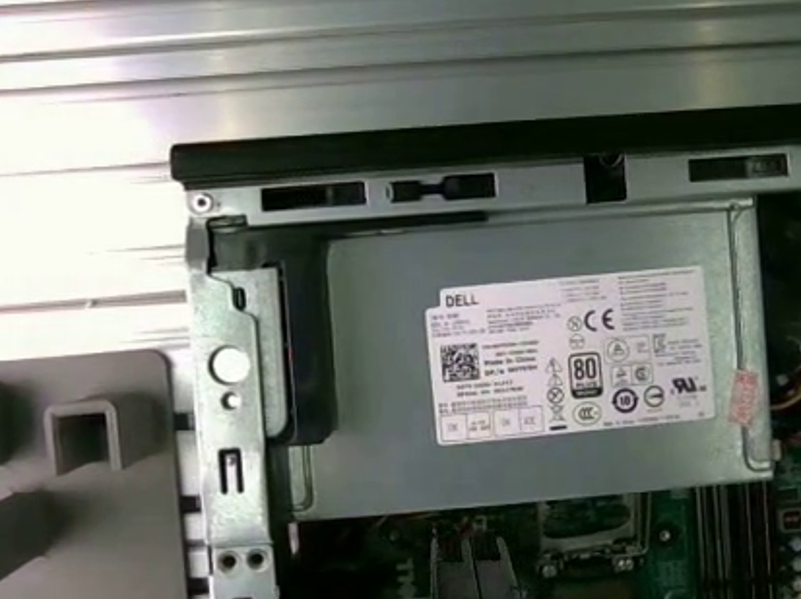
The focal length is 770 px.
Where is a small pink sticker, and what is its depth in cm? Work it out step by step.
Pixel: (745, 388)
Edges: (742, 425), (748, 371)
Size in the image = sqrt((748 - 742)**2 + (425 - 371)**2) = 54 px
Actual size ~ 1.5 cm
Distance = focal length * actual size / size in the image = 770 * 1.5 / 54 = 21.4 cm
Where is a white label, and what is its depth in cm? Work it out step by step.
Pixel: (555, 355)
Edges: (432, 368), (708, 341)
Size in the image = sqrt((708 - 432)**2 + (368 - 341)**2) = 277 px
Actual size ~ 7.7 cm
Distance = focal length * actual size / size in the image = 770 * 7.7 / 277 = 21.4 cm
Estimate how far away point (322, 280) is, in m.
0.207
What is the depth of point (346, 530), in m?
0.348
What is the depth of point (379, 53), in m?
0.365
